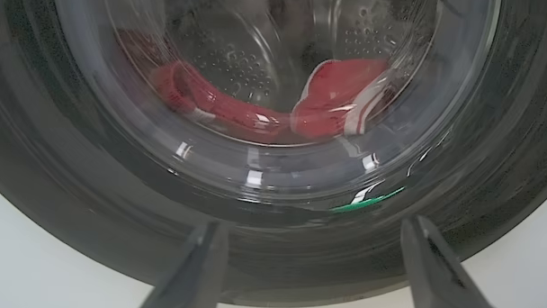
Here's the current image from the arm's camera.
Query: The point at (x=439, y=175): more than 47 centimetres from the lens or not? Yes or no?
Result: no
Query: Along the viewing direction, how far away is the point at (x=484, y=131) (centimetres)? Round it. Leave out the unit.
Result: 31
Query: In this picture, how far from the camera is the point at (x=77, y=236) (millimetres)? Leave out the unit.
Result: 334
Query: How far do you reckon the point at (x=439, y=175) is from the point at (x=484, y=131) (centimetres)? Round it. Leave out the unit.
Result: 5
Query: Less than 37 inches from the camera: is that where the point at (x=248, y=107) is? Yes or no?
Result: yes
